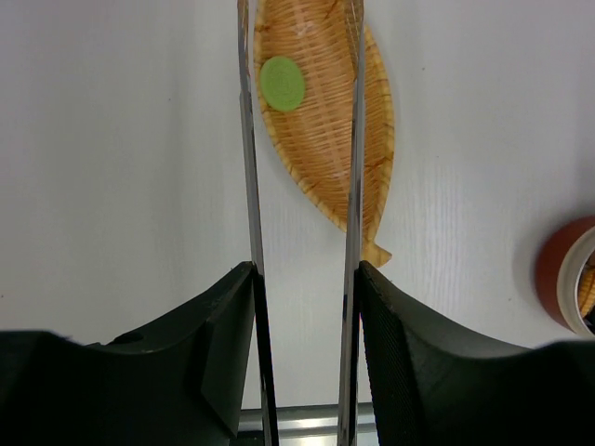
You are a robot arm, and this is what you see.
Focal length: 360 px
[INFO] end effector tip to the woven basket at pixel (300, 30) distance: 23.9 centimeters
